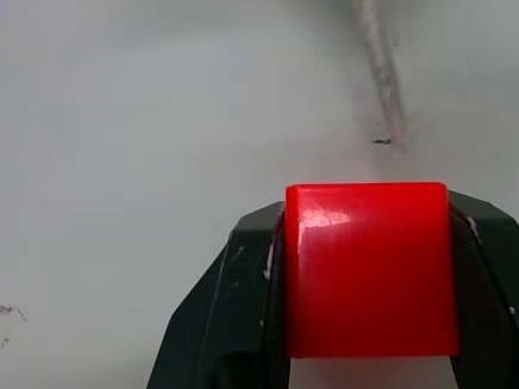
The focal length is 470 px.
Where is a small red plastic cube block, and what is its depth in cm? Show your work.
Pixel: (368, 245)
Edges: (370, 185), (373, 356)
Apparent size = sqrt((373 - 370)^2 + (356 - 185)^2) = 171 px
Actual size ≈ 2.9 cm
Distance from the camera = focal length * actual size / apparent size = 470 * 2.9 / 171 = 8.0 cm
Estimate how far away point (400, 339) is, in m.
0.076
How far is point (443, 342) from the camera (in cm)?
7.6
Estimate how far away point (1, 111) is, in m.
0.127
